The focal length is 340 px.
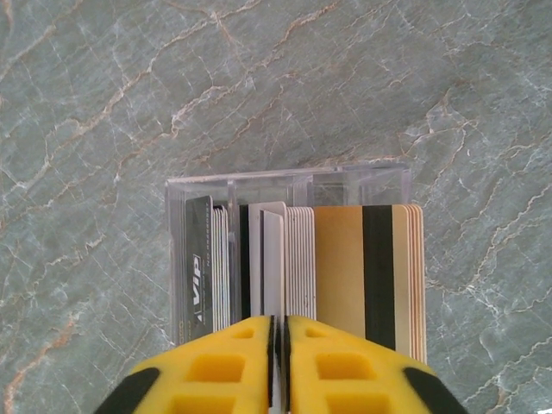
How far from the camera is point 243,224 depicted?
5.68 inches

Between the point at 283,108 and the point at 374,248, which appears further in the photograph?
the point at 283,108

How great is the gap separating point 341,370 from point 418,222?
0.052 m

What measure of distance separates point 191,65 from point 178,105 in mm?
25

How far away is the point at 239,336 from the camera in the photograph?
0.078m

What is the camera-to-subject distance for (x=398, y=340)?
106 millimetres

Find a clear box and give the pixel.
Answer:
(285, 175)

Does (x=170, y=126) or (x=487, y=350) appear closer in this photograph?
(x=487, y=350)

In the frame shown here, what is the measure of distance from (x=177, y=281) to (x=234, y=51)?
0.136 metres

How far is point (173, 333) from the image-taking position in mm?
197

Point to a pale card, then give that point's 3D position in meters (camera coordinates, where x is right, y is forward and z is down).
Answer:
[272, 250], at (-0.002, 0.115, 0.016)

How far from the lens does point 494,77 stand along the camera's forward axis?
0.526ft

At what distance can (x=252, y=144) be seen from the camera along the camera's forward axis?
187 millimetres

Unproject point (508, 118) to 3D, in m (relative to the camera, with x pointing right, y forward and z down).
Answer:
(0.109, 0.159, -0.041)

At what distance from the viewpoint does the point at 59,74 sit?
8.57 inches

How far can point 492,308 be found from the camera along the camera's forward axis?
160 millimetres

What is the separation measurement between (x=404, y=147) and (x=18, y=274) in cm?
25.5

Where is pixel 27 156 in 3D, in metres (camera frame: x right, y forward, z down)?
(-0.168, 0.223, -0.032)

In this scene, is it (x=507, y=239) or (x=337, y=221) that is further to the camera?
(x=507, y=239)
